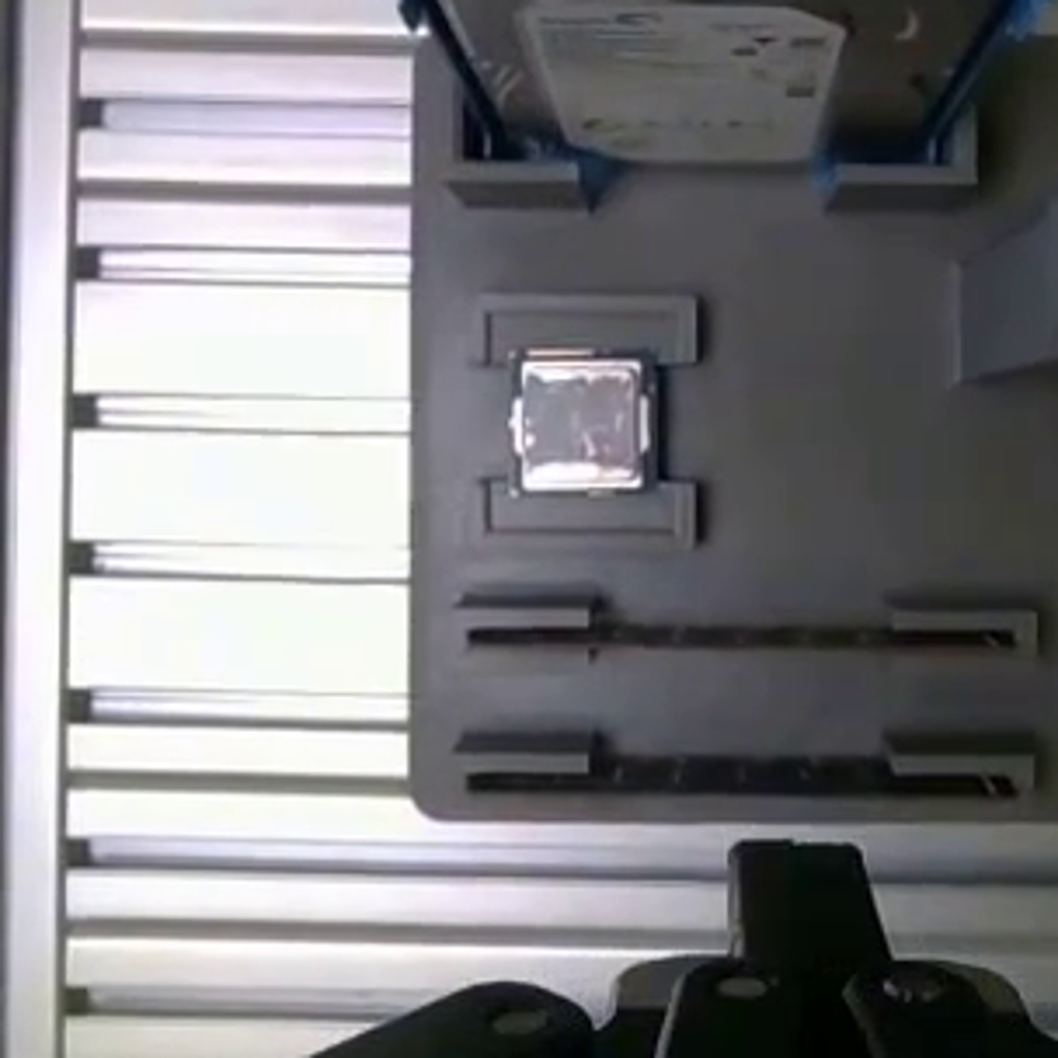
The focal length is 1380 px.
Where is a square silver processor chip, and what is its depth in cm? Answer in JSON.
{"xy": [579, 408], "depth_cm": 34.7}
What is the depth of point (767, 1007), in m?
0.108
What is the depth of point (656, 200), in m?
0.357
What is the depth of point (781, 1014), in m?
0.107
